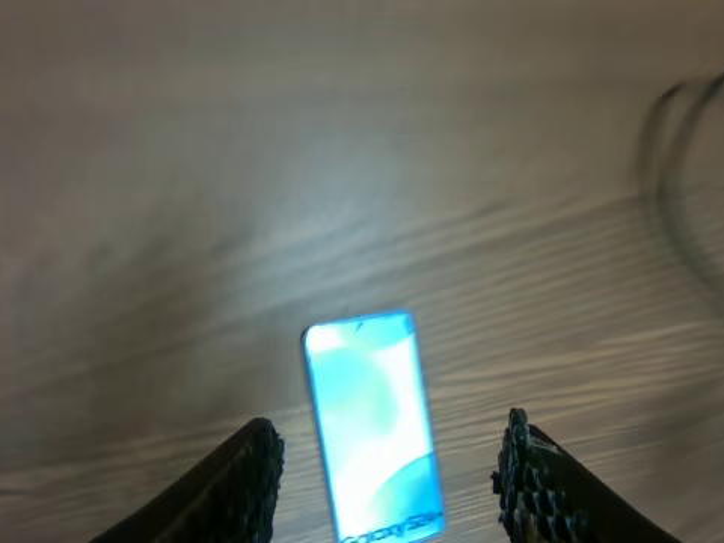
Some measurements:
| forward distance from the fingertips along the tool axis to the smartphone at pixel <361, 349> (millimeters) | 203 |
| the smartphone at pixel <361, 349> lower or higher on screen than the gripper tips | higher |
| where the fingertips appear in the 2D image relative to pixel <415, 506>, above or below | above |
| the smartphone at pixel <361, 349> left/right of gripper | left |
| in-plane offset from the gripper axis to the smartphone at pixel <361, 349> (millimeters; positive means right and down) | (-24, 119) |
